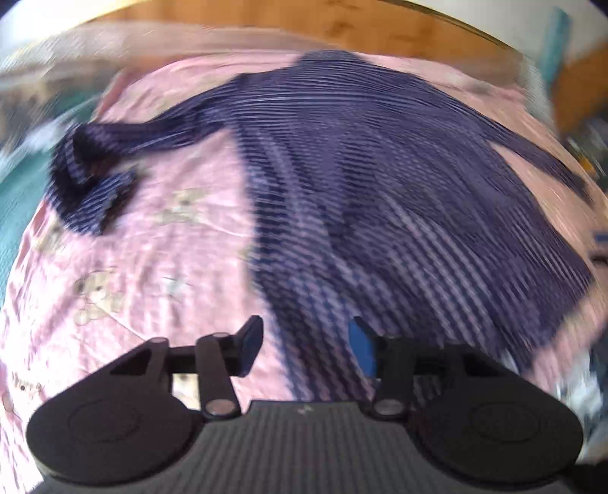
Which is nearer to the camera, would you say: the spot at <306, 14> or the spot at <153, 270>?
1: the spot at <153, 270>
2: the spot at <306, 14>
1
Depth to the spot at <80, 290>, please.
1: 2.5 in
2: 8.4 in
3: 15.5 in
4: 4.6 in
2
Estimate the camera's range to the spot at <134, 306>.
1: 8.5 in
2: 4.6 in
1
For this image, determine the depth of the spot at <88, 188>.
1: 5.7 in
2: 39.0 in
3: 20.6 in
4: 10.8 in
4
Depth-wise, the spot at <176, 83> or the spot at <180, 350>: which comes first?
1: the spot at <180, 350>
2: the spot at <176, 83>
1
